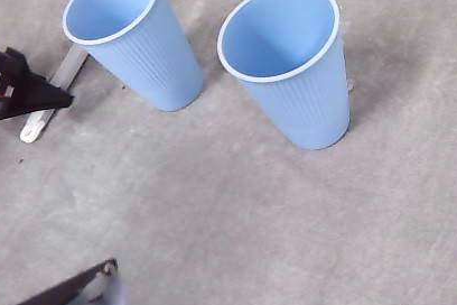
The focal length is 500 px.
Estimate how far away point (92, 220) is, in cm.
43.6
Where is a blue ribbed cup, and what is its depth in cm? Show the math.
Location: (119, 16)
Opposite edges: (98, 61), (178, 23)
Apparent span = √((178 - 98)² + (61 - 23)²) = 89 px
True span ≈ 7.0 cm
Distance from the camera = focal length × true span / apparent span = 500 × 7.0 / 89 = 39.3 cm
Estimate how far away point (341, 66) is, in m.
0.340
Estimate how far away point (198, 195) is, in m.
0.417
